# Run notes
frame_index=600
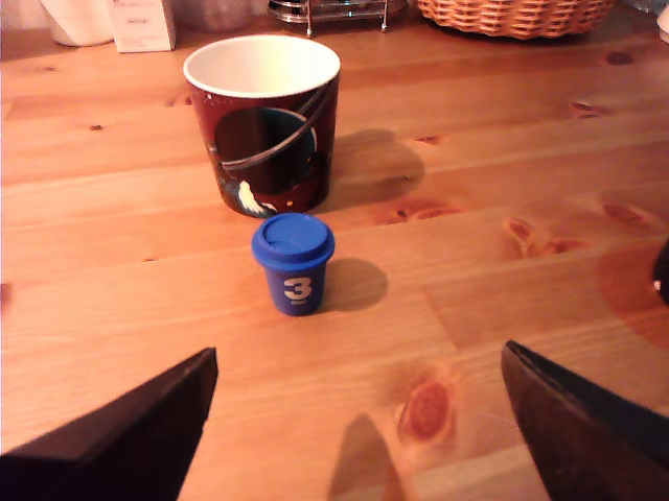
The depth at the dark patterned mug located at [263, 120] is 9 inches.
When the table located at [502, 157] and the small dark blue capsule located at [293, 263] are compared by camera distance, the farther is the table.
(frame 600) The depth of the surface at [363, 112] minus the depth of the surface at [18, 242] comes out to 5 inches.
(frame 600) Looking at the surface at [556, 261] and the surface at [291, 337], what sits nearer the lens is the surface at [291, 337].
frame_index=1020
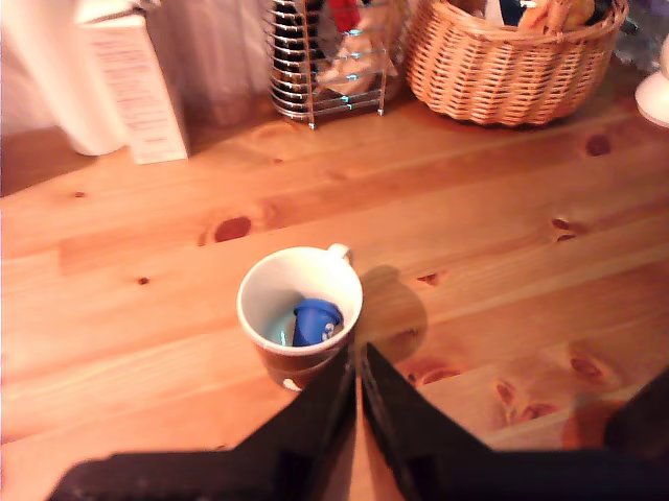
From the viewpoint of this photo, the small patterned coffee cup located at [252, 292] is 13 inches away.
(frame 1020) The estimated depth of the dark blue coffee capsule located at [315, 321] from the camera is 14 inches.
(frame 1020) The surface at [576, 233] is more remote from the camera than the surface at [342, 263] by 5 inches.
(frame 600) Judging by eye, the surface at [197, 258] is 10 inches from the camera.
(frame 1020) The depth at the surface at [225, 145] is 21 inches.
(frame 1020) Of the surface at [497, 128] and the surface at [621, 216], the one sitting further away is the surface at [497, 128].
